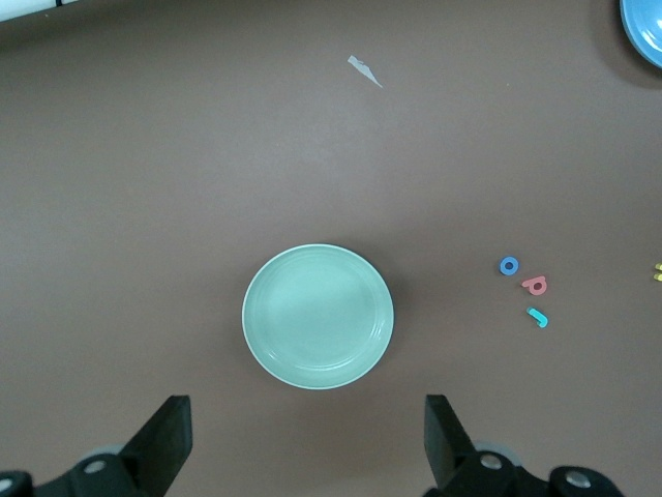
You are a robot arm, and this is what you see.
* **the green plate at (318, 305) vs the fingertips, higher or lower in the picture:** higher
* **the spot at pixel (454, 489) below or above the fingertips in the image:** below
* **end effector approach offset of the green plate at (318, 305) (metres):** 0.376
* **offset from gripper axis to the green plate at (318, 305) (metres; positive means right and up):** (-0.012, -0.042)
